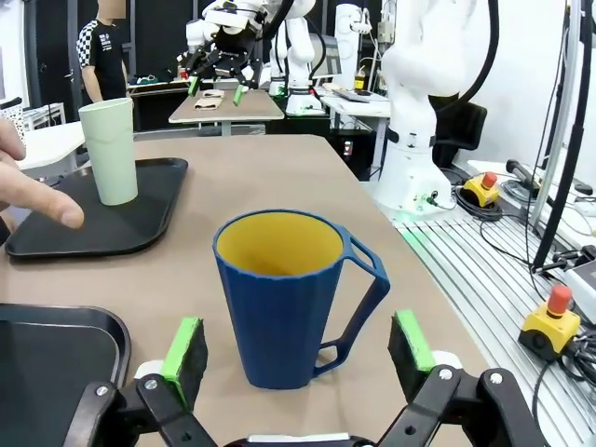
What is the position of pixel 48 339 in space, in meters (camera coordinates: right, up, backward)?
(-0.229, -0.102, -0.240)

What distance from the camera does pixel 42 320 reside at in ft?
0.843

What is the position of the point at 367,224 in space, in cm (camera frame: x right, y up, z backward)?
(9.8, 0.6, -46.1)

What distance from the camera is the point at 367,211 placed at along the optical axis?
1.625ft

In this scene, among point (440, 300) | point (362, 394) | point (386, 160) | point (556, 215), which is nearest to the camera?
point (362, 394)

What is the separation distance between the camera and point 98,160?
17.34 inches

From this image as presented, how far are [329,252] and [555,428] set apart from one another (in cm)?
41.4

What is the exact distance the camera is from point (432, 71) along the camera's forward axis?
0.597 metres

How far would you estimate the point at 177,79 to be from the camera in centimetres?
365.4

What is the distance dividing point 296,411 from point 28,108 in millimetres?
5118

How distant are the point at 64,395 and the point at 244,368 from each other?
149 millimetres

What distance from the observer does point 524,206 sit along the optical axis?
789 millimetres

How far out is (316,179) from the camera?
0.601 metres

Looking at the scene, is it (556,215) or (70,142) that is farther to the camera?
(70,142)

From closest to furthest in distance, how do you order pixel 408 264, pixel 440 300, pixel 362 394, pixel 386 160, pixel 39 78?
pixel 362 394 → pixel 440 300 → pixel 408 264 → pixel 386 160 → pixel 39 78

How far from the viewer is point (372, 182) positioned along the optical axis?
877 millimetres

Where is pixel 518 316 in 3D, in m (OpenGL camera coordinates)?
(0.388, -0.152, -0.488)

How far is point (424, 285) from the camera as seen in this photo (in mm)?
347

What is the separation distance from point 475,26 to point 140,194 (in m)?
3.245

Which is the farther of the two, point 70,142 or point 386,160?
point 70,142

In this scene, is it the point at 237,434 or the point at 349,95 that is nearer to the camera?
the point at 237,434

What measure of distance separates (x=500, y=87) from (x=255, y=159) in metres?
2.701

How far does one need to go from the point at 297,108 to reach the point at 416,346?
179.9 centimetres
